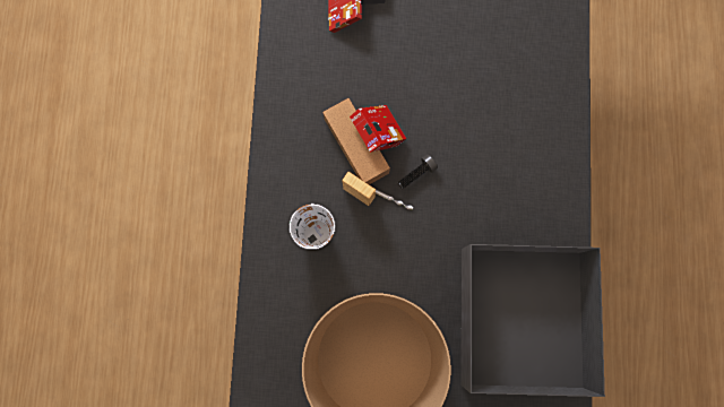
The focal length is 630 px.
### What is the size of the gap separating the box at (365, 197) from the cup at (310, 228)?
5.6 cm

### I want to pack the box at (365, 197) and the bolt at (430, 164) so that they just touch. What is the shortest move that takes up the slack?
4.5 cm

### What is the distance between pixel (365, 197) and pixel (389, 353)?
25.9 cm

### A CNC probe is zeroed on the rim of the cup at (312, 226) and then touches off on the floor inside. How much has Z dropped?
9.3 cm

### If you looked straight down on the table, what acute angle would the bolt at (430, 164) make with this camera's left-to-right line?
38 deg

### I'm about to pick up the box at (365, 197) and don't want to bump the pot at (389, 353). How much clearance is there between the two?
15.2 cm

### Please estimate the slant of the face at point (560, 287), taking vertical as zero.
90 deg

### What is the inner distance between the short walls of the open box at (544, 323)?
21.9 cm

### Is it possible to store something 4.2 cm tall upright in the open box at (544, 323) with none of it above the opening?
Yes

